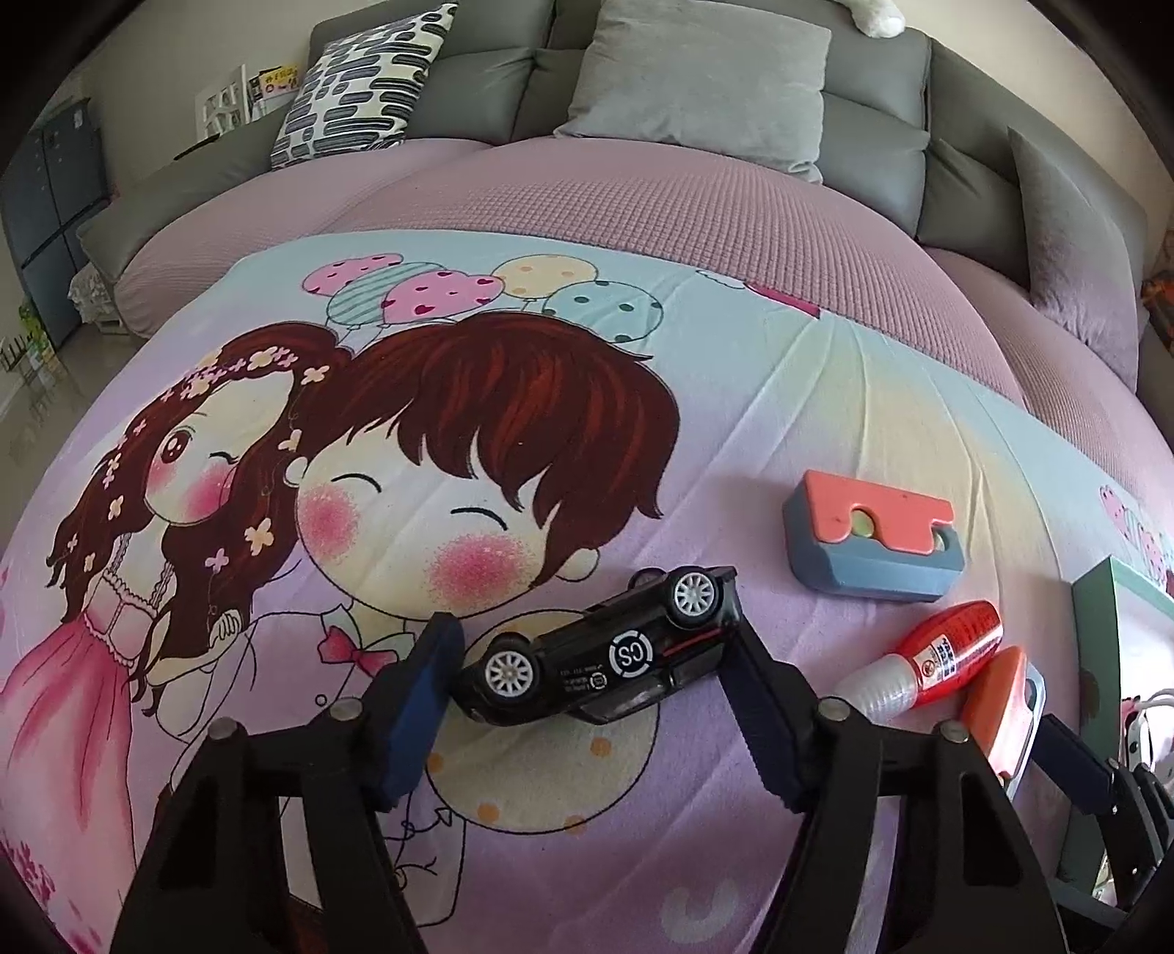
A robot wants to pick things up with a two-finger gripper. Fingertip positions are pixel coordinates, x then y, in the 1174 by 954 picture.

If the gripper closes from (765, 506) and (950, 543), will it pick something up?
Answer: Yes

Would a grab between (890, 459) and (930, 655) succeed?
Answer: No

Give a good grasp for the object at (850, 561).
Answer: [[829, 466], [847, 642]]

